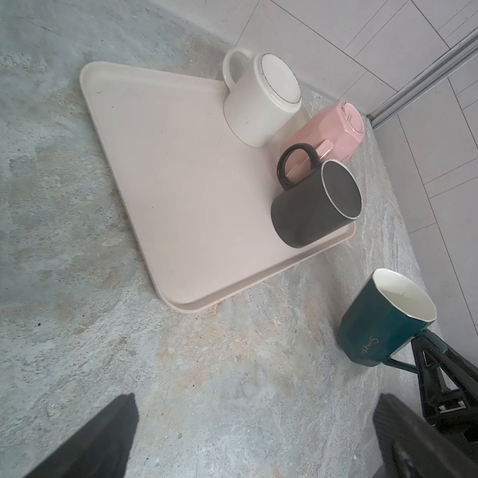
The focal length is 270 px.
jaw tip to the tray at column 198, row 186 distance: 27 cm
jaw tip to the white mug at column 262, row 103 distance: 33 cm
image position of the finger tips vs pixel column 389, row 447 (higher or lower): higher
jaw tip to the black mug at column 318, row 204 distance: 26 cm
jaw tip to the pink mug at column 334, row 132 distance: 35 cm
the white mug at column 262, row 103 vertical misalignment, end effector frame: up: 9 cm
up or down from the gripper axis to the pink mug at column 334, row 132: up
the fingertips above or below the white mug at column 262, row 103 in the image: below
